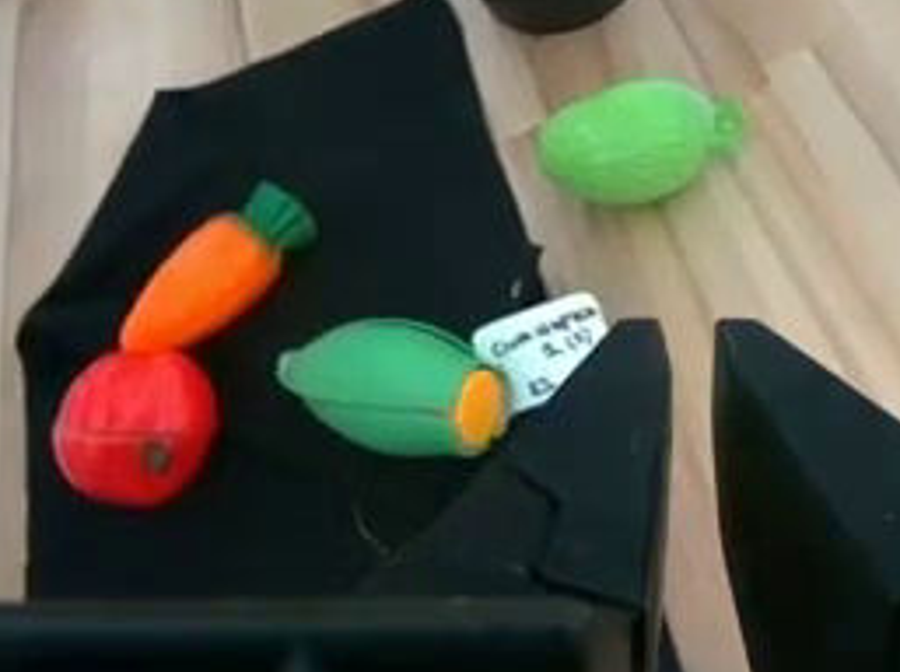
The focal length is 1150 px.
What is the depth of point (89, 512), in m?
0.448
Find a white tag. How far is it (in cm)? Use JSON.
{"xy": [541, 344], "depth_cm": 43.5}
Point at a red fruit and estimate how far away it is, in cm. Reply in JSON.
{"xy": [138, 421], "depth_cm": 42.0}
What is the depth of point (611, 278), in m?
0.460
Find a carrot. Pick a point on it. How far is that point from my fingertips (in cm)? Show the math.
Where the fingertips would meet: pixel (699, 366), depth ≈ 10.9 cm
Carrot: pixel (211, 271), depth ≈ 47.0 cm
Forward = object depth - fingertip depth = 47.0 - 10.9 = 36.1 cm
Right of the fingertips ≈ -16.5 cm
Down from the fingertips ≈ 2.3 cm
Total distance = sqrt(forward^2 + right^2 + down^2) = sqrt(36.1^2 + (-16.5)^2 + 2.3^2) = 39.8 cm
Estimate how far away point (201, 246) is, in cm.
47.6
